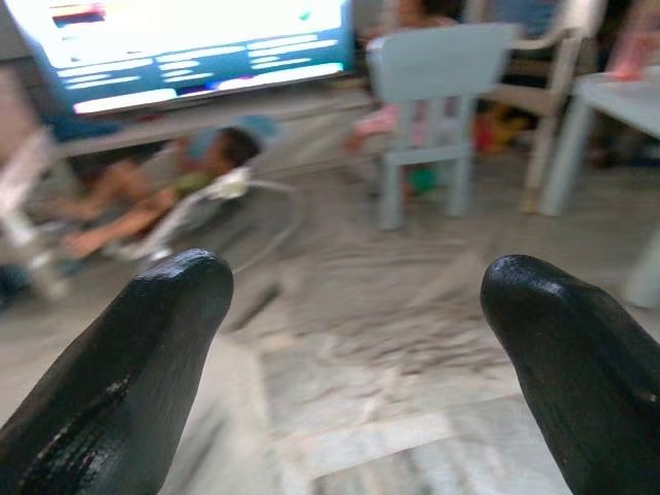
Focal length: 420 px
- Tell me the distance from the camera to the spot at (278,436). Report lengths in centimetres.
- 92.2 cm
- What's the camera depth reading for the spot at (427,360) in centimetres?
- 102.3 cm
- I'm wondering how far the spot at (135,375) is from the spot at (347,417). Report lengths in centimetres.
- 94.9 cm
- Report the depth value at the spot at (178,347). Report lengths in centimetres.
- 7.3 cm
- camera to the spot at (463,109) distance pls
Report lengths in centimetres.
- 123.3 cm
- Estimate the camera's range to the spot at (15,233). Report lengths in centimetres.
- 118.4 cm
